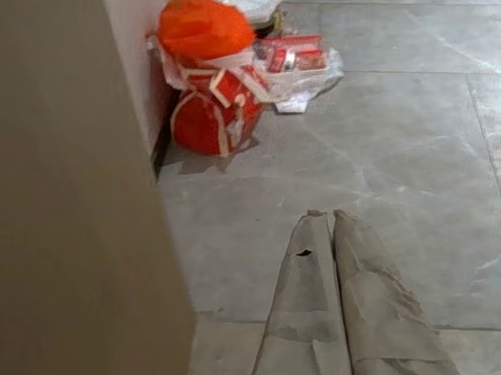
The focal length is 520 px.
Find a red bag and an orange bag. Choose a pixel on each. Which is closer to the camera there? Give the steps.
Red bag: pixel (219, 107), depth ≈ 110.8 cm
Orange bag: pixel (205, 32), depth ≈ 99.5 cm
Depths: 99.5 < 110.8
Closer: orange bag
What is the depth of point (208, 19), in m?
0.995
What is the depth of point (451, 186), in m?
1.121
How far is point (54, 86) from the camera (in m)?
0.342
